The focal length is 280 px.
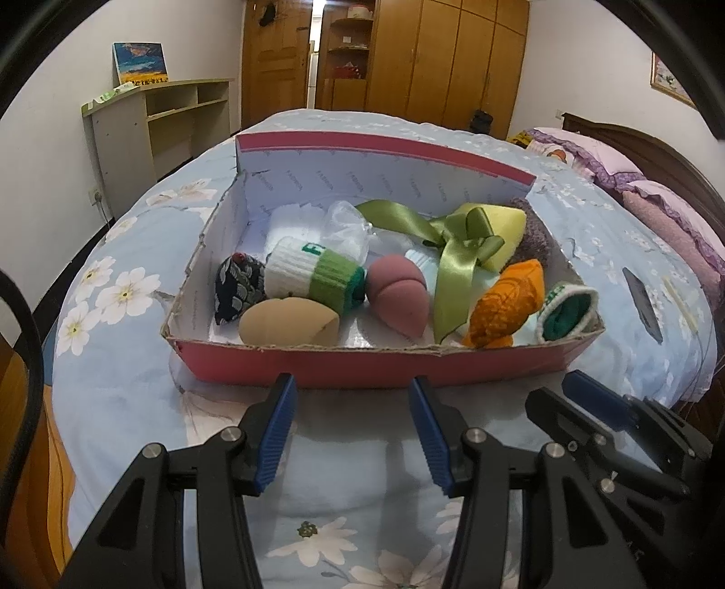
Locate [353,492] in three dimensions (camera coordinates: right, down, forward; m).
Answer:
(0.001, 0.089, 0.114)

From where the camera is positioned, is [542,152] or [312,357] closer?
[312,357]

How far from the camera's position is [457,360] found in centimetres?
12.8

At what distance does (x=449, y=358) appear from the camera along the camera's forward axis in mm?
124

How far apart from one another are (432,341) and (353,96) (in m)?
3.027

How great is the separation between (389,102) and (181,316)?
2.961 meters

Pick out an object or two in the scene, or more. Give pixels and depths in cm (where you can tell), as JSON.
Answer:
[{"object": "pale shelf desk", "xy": [150, 118], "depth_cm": 77.0}, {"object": "box", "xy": [363, 367], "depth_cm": 12.8}, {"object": "dark wooden headboard", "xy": [657, 159]}]

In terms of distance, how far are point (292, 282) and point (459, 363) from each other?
0.095 metres

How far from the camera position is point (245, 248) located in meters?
0.220

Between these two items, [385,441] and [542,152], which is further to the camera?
[542,152]

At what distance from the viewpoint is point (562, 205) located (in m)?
0.444

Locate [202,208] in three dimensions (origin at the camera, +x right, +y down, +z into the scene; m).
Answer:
(-0.153, -0.105, 0.247)

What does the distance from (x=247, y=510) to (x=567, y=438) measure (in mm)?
151

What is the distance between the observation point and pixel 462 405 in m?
0.149

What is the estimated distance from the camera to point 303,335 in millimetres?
131

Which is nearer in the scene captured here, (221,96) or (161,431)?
(161,431)

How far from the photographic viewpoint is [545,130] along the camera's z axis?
1083mm

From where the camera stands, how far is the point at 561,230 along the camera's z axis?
340mm
